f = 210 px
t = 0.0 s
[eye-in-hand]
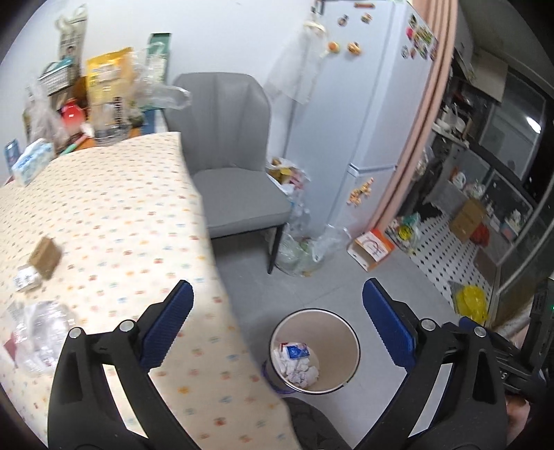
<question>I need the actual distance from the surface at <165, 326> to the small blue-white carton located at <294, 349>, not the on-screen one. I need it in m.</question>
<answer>Around 0.711 meters</answer>
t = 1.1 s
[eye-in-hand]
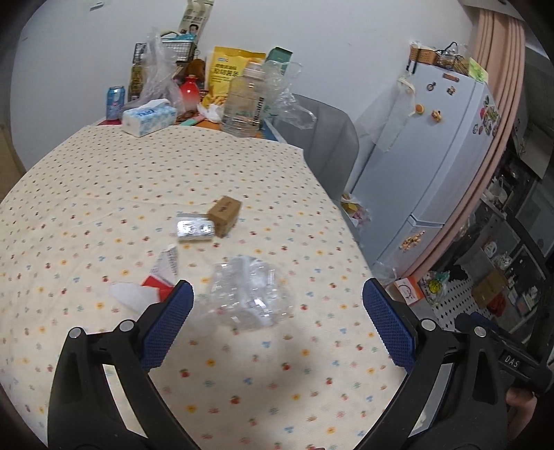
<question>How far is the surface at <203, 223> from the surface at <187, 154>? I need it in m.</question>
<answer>Around 0.254 meters</answer>
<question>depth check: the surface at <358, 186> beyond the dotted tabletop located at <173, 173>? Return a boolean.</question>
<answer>True</answer>
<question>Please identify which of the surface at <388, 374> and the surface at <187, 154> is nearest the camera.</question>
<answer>The surface at <388, 374></answer>
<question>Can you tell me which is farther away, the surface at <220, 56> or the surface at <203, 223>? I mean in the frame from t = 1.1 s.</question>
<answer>The surface at <220, 56></answer>
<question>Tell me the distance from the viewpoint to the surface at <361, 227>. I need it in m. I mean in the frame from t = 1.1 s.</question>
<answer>Around 1.265 meters</answer>
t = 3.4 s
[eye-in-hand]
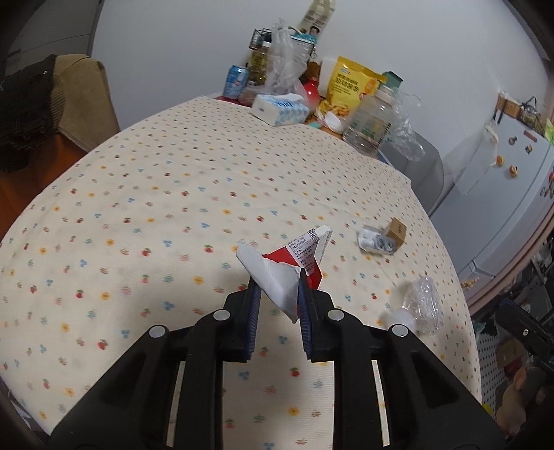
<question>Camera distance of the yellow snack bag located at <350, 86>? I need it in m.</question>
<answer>Around 0.658 meters</answer>
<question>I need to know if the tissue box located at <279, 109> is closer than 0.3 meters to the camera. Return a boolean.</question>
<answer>False</answer>
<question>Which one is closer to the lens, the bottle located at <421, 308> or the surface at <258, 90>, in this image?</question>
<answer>The bottle located at <421, 308></answer>
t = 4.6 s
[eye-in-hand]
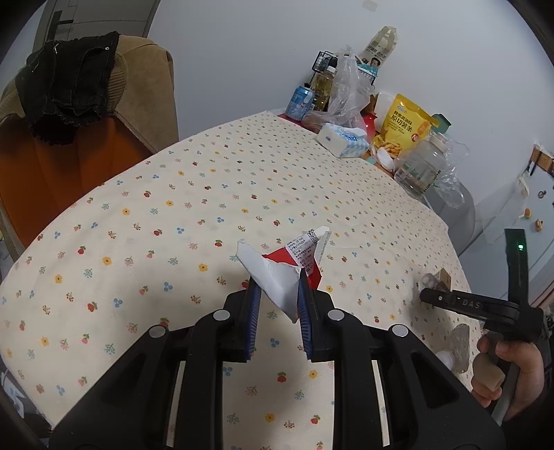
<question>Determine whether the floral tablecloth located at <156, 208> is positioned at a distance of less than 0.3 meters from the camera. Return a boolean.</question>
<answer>True</answer>
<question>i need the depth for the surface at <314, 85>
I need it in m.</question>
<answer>Around 0.667 meters</answer>
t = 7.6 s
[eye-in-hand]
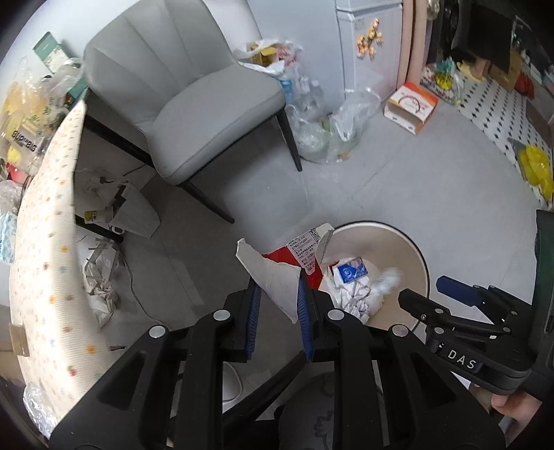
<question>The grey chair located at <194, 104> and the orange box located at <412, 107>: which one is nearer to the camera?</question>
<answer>The grey chair</answer>
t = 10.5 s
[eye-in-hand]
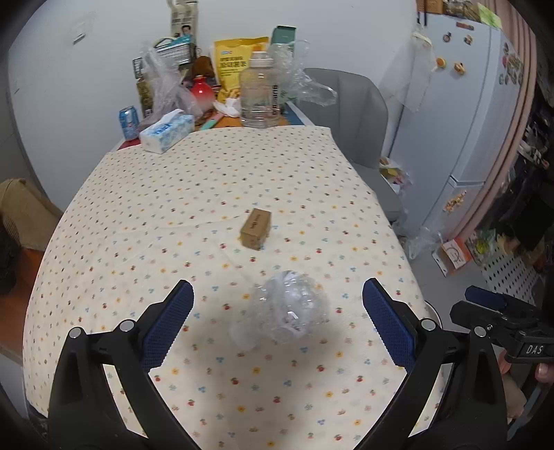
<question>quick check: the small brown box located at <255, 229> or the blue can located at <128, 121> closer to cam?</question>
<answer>The small brown box</answer>
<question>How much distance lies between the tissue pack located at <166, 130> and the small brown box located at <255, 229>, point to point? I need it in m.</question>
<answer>Around 0.390 meters</answer>
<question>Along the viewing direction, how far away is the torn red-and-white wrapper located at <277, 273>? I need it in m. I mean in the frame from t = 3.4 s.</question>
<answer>Around 0.110 meters</answer>
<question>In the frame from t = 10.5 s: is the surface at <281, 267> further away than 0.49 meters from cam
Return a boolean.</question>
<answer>False</answer>
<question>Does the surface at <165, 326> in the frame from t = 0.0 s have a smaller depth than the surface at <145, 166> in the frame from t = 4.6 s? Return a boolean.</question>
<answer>True</answer>
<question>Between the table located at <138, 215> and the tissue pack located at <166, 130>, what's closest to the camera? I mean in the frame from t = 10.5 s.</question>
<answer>The table</answer>
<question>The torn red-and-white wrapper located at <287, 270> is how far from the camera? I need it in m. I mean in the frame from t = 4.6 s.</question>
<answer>Around 0.115 meters</answer>
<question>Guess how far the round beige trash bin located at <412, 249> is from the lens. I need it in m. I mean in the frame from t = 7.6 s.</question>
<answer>Around 0.320 meters</answer>
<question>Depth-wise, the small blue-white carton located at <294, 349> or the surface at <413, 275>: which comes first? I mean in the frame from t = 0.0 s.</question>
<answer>The small blue-white carton located at <294, 349></answer>
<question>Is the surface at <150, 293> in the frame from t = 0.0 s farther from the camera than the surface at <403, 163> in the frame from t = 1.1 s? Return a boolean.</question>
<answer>False</answer>
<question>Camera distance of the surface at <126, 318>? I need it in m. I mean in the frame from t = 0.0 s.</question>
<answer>Around 0.153 meters</answer>
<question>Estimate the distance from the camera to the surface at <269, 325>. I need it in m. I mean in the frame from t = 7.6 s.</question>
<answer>Around 0.745 meters</answer>
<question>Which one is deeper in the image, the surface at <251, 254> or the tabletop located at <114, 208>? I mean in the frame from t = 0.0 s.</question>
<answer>The surface at <251, 254></answer>
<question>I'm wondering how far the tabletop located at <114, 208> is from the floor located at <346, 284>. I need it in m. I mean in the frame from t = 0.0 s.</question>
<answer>Around 1.159 meters</answer>
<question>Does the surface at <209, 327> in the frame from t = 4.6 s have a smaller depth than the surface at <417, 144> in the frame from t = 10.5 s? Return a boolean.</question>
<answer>True</answer>
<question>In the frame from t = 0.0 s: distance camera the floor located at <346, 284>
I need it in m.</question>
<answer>Around 1.139 meters</answer>
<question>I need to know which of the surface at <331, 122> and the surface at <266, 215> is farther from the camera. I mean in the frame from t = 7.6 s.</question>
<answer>The surface at <266, 215></answer>
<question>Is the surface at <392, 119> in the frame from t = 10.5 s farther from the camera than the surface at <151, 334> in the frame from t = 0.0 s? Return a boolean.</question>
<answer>True</answer>
